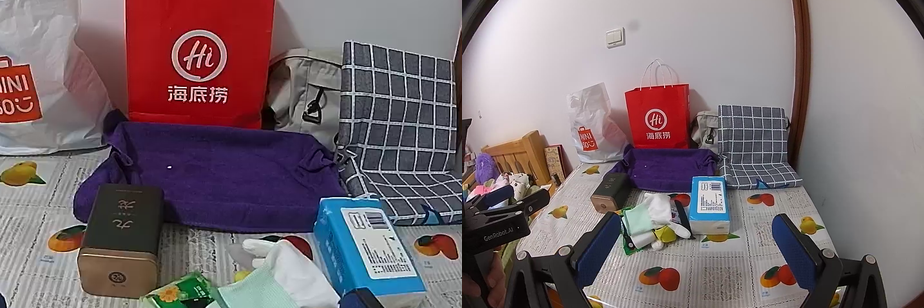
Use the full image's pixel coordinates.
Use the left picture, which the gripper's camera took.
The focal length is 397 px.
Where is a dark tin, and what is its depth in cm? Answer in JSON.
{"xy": [123, 246], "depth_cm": 38.6}
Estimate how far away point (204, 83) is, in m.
0.621
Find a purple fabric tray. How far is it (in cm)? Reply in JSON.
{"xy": [213, 175], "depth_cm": 60.0}
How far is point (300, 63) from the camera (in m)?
0.620
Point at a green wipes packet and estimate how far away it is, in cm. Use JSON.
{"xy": [165, 307], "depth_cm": 36.4}
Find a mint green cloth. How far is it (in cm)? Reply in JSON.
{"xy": [261, 307], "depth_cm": 32.6}
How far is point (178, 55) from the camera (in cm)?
59.5
